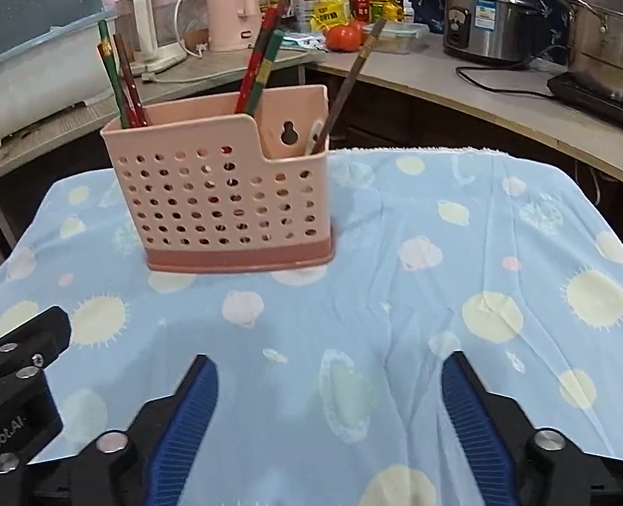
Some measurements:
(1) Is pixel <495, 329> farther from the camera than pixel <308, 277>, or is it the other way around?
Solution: Pixel <308, 277>.
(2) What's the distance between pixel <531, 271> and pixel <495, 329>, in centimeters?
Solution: ~8.5 cm.
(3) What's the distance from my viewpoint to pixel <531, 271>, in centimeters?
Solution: ~32.8 cm.
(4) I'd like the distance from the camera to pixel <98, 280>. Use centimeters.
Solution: ~36.8 cm.
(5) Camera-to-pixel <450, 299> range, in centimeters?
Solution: ~31.5 cm.
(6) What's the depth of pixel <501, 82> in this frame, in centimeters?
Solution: ~74.3 cm.
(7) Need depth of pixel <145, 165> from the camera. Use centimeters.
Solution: ~30.3 cm.
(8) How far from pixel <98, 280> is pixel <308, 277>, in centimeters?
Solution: ~21.8 cm.
